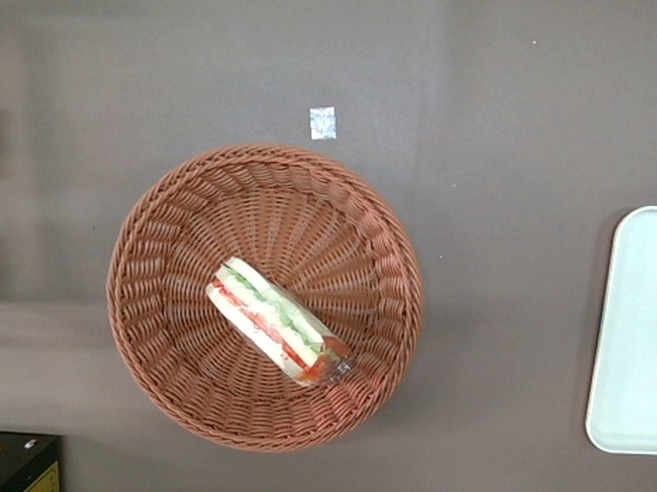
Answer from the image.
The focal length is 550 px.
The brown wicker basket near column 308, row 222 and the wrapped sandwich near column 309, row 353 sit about 148mm from each other.
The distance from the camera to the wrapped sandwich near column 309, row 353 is 460mm.
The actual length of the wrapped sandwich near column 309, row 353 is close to 162mm.
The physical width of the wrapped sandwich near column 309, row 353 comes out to 53mm.
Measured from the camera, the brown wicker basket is 541mm away.
